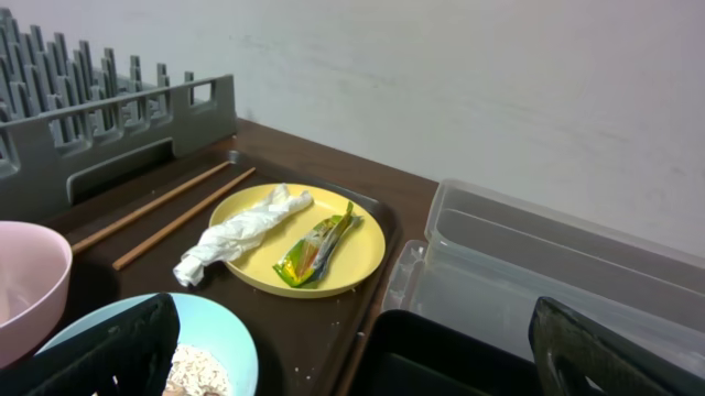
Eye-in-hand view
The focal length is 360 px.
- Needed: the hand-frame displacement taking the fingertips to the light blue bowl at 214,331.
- 9.5 cm to the left, 11.8 cm down, 11.4 cm forward
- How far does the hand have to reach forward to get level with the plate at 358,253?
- 25.4 cm
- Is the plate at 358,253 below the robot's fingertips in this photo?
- no
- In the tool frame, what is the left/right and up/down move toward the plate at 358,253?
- 0.8 cm to the right, 14.5 cm down
